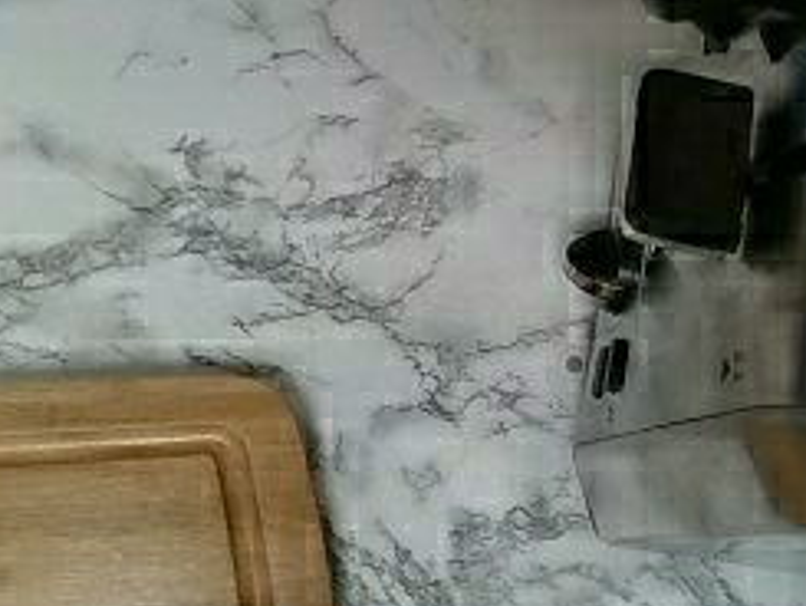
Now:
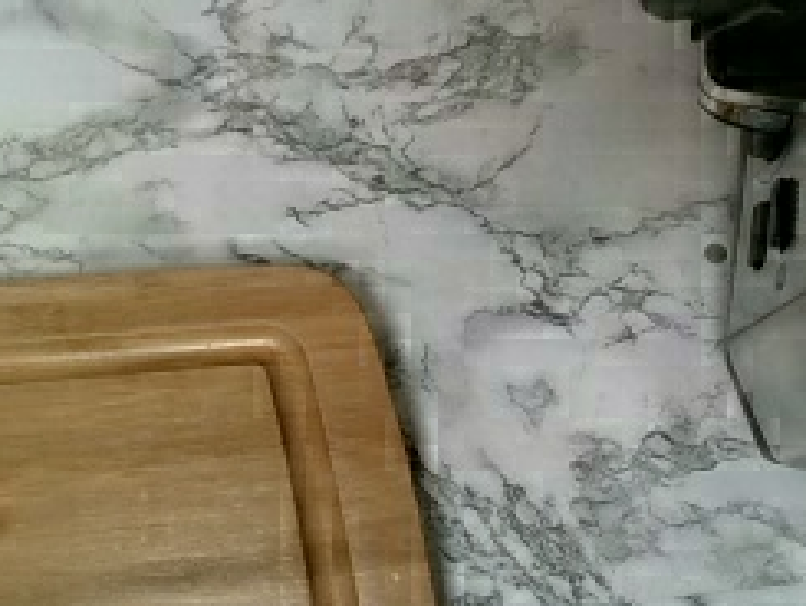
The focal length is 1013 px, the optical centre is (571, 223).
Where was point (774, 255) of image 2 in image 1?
[608, 394]
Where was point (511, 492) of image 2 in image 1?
[401, 554]
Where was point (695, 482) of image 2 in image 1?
[544, 548]
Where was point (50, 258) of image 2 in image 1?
[40, 356]
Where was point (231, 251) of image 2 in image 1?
[187, 354]
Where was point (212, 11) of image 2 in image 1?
[178, 149]
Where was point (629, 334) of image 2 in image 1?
[503, 428]
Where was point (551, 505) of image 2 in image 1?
[431, 564]
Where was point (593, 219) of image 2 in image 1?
[480, 333]
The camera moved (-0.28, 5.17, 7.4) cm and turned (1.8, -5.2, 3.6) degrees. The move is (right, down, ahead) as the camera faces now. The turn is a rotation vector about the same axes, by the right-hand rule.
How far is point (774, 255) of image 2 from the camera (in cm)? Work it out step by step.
Same point in image 1: (608, 394)
Lens distortion: small
With the camera's turn undone = (608, 394) rotated by (-1.8, 5.2, -3.6) degrees = (713, 423)
Disparity in y = 423 − 255 = 168 px
Pixels from centre = 423 − 223 = 200 px
Depth = (focal length × move down − pixels from centre × move ahead) / disparity = (1013 × 5.17 − 200 × 7.4) / 168 = (5237.21 − 1480) / 168 = 3757.21 / 168 = 22.4 cm
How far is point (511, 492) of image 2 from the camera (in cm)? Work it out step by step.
Same point in image 1: (401, 554)
Lens distortion: small
With the camera's turn undone = (401, 554) rotated by (-1.8, 5.2, -3.6) degrees = (515, 593)
Disparity in y = 593 − 492 = 101 px
Pixels from centre = 593 − 223 = 370 px
Depth = (focal length × move down − pixels from centre × move ahead) / disparity = (1013 × 5.17 − 370 × 7.4) / 101 = (5237.21 − 2738) / 101 = 2499.21 / 101 = 24.7 cm
